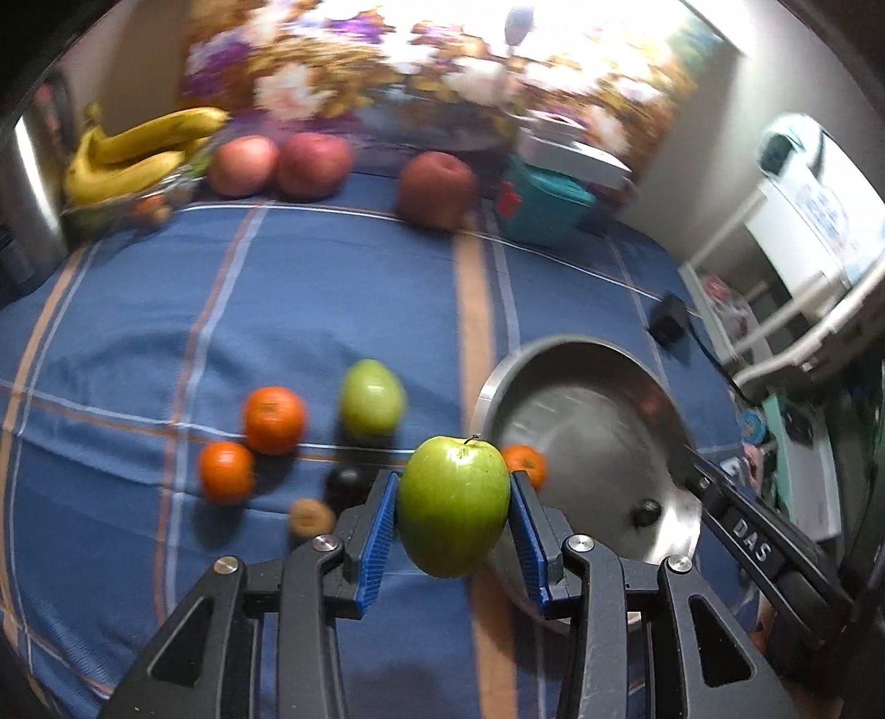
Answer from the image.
Given a maximum jaw aperture of 1.4 cm, is the large green apple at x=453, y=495 too wide to be grasped between the jaws? Answer yes or no.

Yes.

To move the large green apple at x=453, y=495 onto the spot where the steel bowl at x=573, y=397 is, which way and how far in camera left/right, up/down and forward/back? (in centimeters)

10.5 cm to the right, 2.4 cm up, 17.9 cm forward.

